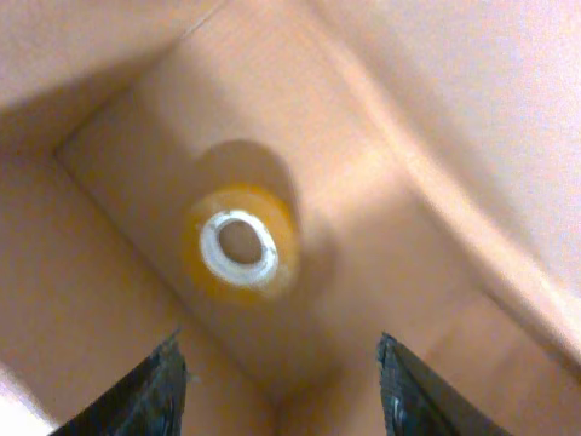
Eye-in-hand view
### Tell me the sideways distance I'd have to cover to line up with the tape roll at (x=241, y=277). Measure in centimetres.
2.2 cm to the left.

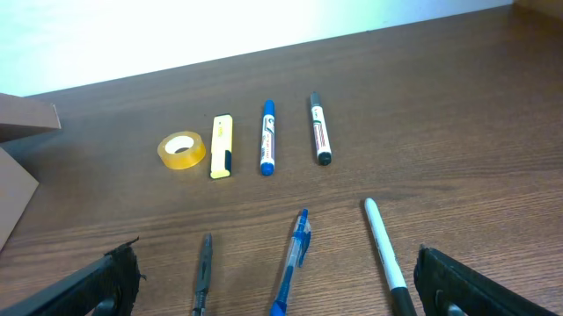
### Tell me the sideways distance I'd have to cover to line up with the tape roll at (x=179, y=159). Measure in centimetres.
12.3 cm to the left.

